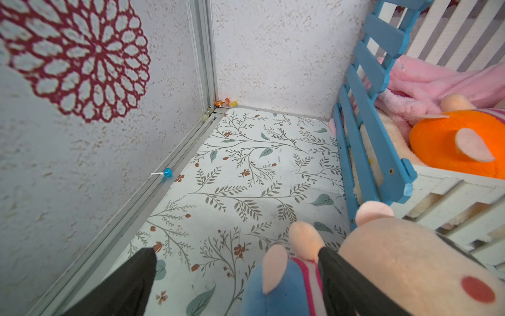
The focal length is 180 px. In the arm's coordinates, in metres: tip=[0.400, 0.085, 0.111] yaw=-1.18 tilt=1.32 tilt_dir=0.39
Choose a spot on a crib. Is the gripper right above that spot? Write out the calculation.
Crib: pixel (411, 182)
Spot straight below the gripper: (243, 308)
Error right in the image ≈ 0.141 m
Error up in the image ≈ 0.058 m
Image right, in the arm's axes = (cos(yaw), sin(yaw)) = (cos(-1.18), sin(-1.18)) = (0.381, -0.925)
Image up, in the arm's axes = (-sin(yaw), cos(yaw)) = (0.925, 0.381)
Move = error right × image right + error up × image up = 0.141 × (0.381, -0.925) + 0.058 × (0.925, 0.381) = (0.107, -0.108) m
New position = tip + move = (0.400, 0.085) + (0.107, -0.108) = (0.507, -0.023) m
Distance to move = √(0.107² + (-0.108)²) = 0.152 m
Lined up (within 0.02 m)? 0.152 ≥ 0.02, so no
